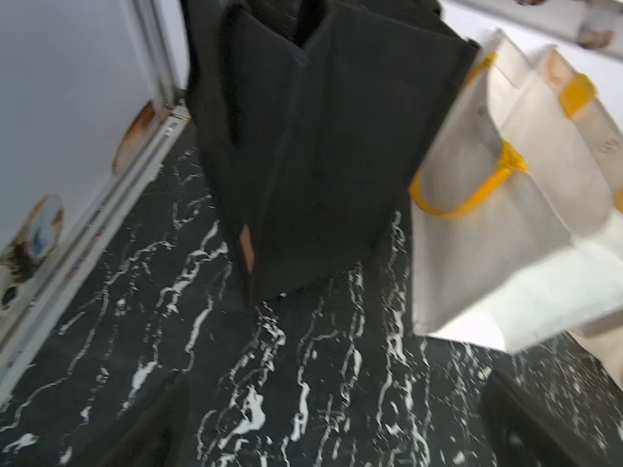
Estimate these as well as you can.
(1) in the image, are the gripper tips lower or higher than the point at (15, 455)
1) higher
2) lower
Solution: 1
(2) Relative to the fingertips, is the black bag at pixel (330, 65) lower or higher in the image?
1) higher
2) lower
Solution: 1
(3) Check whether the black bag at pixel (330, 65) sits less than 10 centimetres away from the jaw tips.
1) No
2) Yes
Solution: 1
